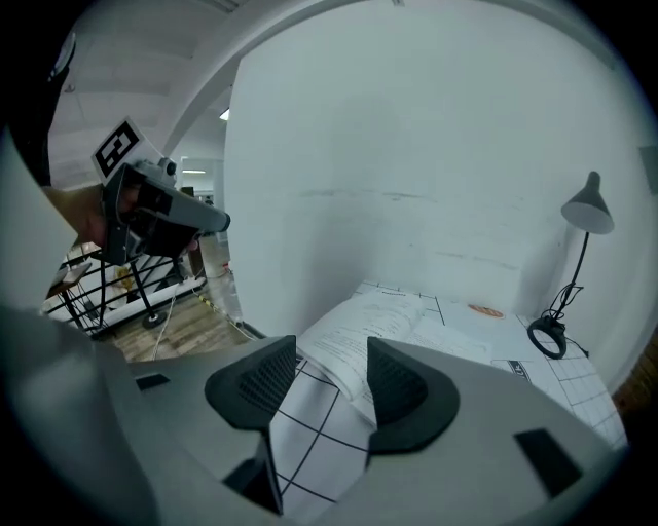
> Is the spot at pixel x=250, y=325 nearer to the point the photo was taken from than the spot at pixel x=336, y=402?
Nope
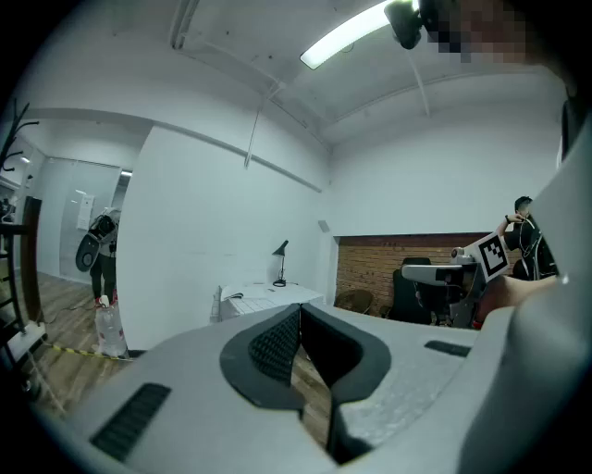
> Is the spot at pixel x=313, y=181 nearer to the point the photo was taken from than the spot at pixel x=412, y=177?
Nope
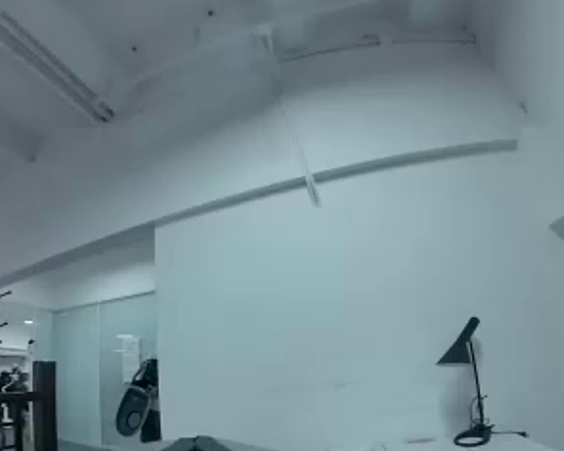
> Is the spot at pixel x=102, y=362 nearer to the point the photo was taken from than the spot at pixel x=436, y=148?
Nope
